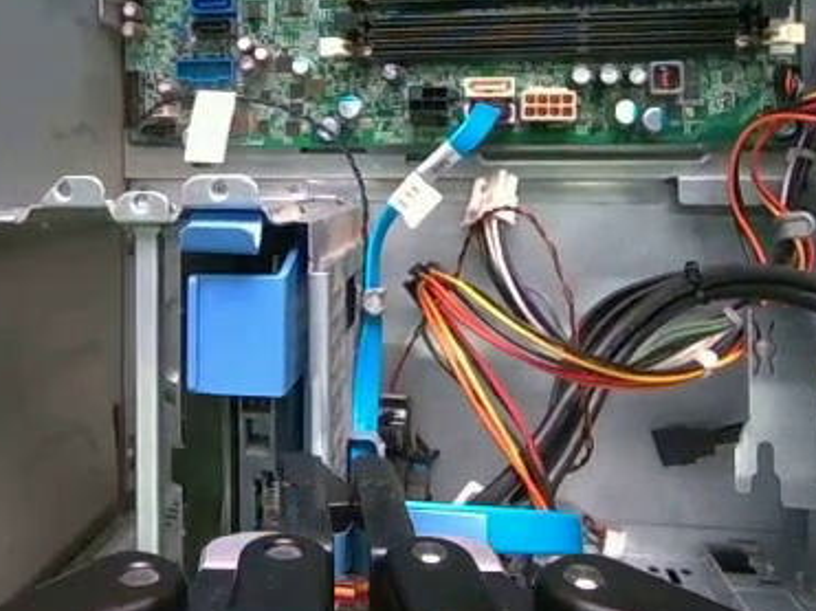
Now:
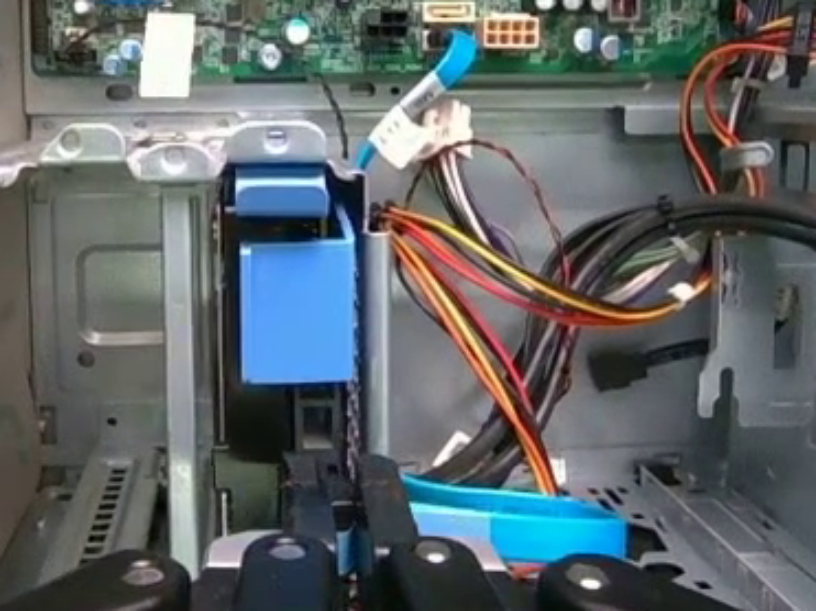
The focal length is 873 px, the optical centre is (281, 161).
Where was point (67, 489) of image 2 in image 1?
hidden
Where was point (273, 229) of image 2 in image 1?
[222, 264]
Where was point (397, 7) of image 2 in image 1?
[441, 84]
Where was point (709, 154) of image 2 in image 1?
[763, 225]
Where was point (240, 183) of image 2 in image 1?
[191, 224]
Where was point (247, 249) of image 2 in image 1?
[193, 279]
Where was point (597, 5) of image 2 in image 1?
[635, 78]
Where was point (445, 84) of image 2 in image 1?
[460, 152]
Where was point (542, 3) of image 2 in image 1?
[578, 77]
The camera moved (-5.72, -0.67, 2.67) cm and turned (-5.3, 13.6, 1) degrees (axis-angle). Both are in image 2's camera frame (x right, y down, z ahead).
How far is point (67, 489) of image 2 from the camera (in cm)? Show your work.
In image 1: hidden, so can't triangulate
Depth by eye ≈ 29.4 cm
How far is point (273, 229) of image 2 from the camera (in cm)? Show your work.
In image 1: (222, 264)
Lens distortion: small
Without the rotation = (222, 264) rotated by (5.3, -13.6, -1) degrees = (9, 188)
Shift in x = 9 - 273 = -264 px
Pixels from centre = 9 - 281 = -272 px
Depth = (focal length · move right - pixels from centre · move ahead) / shift = (873 · (-5.72) - (-272) · 2.67) / (-264) = (-4993.56 - (-726.24)) / (-264) = -4267.32 / (-264) = 16.2 cm
